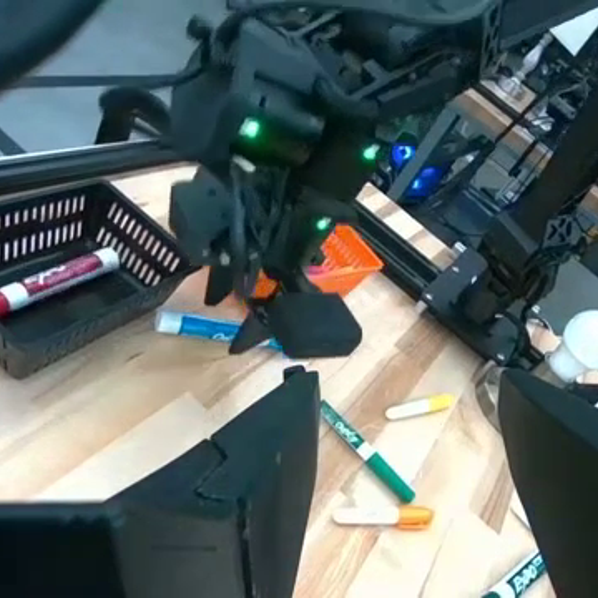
What is the lateral distance, with direction, from the gripper tips to the black basket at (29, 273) (inches)?
=> 10.2 inches left
Distance the end effector must still advance to draw level with the black basket (inches)?
=> 11.0 inches
